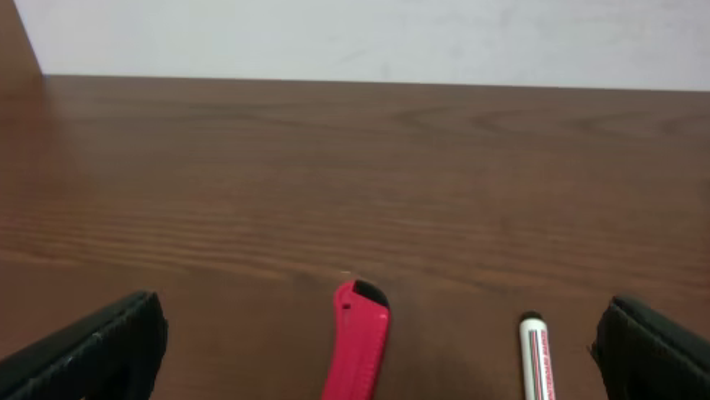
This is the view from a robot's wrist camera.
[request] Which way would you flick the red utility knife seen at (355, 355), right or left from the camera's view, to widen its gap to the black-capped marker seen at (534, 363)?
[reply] left
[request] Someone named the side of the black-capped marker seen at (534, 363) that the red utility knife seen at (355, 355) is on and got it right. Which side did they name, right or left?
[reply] left
